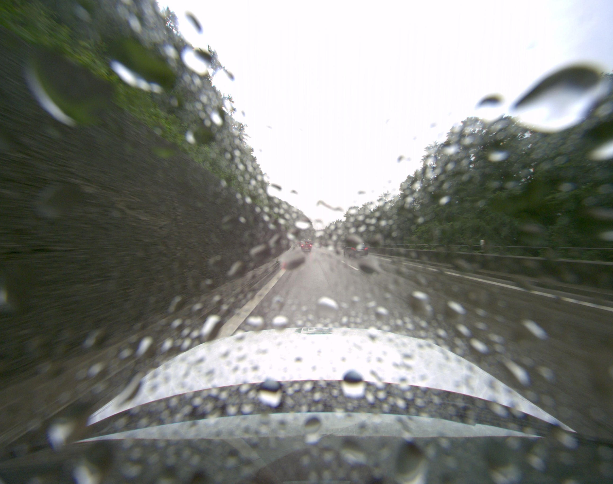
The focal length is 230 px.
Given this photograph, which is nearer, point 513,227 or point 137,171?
point 137,171

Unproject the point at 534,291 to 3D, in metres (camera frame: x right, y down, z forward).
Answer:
(6.60, 1.47, 6.77)

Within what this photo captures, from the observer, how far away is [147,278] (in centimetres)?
430

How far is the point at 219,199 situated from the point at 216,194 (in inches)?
10.0

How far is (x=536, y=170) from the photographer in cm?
1920

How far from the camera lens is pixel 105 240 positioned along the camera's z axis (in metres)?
3.72

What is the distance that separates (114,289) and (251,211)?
38.7ft

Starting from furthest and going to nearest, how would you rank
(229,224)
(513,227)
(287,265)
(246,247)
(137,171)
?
(513,227)
(287,265)
(246,247)
(229,224)
(137,171)

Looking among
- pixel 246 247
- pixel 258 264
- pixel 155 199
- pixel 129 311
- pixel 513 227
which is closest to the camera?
pixel 129 311

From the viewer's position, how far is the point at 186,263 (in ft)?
19.0

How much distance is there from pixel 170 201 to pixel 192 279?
6.72ft

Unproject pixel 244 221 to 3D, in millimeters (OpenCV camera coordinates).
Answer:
(-3620, -1037, 12551)

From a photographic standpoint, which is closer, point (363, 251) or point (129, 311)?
point (129, 311)

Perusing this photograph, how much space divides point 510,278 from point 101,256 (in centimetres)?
1179

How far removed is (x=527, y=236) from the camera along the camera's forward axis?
17526 mm

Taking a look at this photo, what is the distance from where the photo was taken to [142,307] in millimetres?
3972

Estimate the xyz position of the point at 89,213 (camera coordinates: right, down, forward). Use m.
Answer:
(-3.42, -0.42, 3.54)

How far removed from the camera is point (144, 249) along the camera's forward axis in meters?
4.49

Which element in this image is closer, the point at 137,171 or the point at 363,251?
the point at 137,171

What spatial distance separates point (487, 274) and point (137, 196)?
40.1 ft

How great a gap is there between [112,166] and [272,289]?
4952mm

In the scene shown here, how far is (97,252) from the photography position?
351 centimetres

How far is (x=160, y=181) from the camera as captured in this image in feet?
18.6
